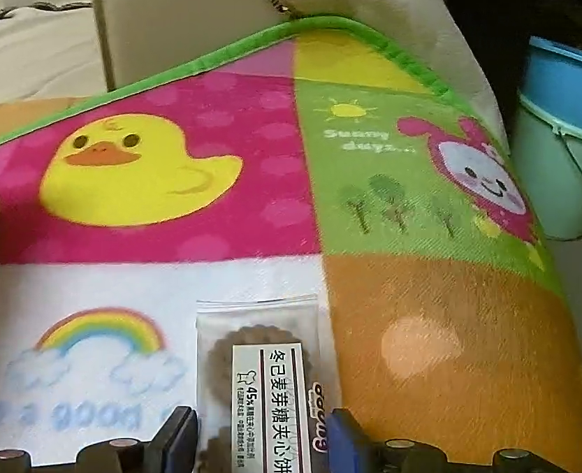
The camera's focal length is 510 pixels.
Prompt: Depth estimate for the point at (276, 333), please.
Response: 202mm

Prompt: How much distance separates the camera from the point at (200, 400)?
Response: 179mm

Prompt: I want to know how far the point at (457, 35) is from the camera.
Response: 361mm

